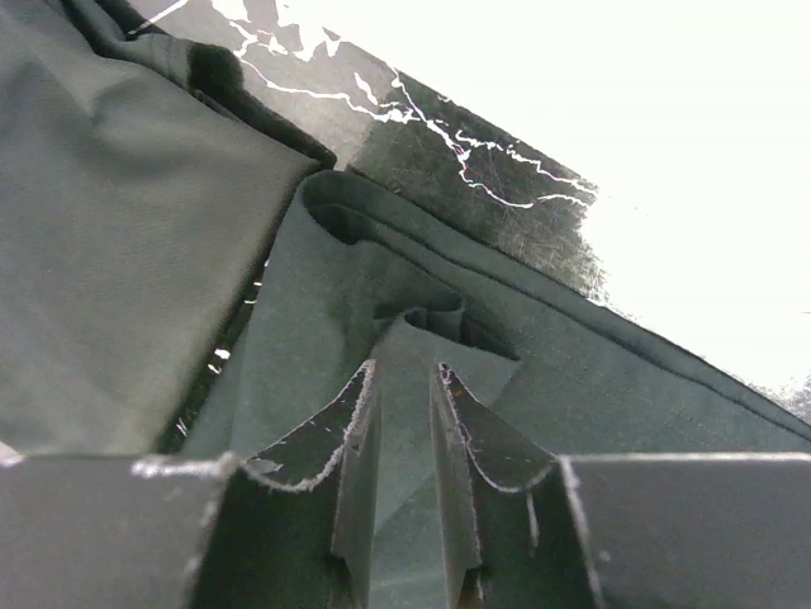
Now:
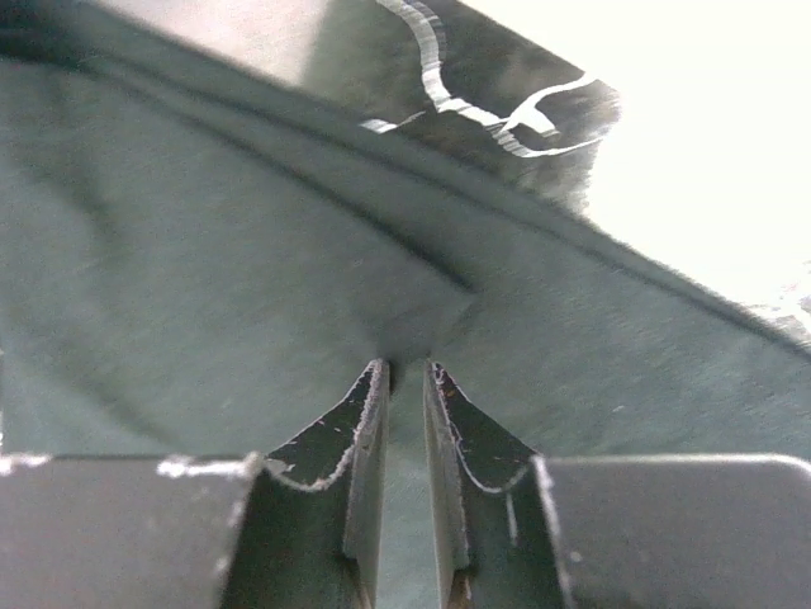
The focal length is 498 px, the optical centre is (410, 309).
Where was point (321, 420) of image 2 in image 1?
on the gripper
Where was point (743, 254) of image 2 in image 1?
out of view
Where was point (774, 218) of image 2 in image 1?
out of view
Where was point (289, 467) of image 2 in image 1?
on the gripper
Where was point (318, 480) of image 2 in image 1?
on the gripper
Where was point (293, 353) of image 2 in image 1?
hidden
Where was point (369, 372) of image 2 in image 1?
on the gripper
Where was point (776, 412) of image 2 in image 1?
out of view
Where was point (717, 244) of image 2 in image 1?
out of view
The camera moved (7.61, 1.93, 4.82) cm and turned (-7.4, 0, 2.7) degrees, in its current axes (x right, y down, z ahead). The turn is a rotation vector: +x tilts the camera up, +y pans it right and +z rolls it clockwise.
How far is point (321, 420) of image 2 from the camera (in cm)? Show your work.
Same point in image 1: it moves with the camera, so can't triangulate
Depth: about 10.0 cm
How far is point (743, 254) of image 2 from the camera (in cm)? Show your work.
Same point in image 1: out of view, so can't triangulate
Depth: about 12.7 cm
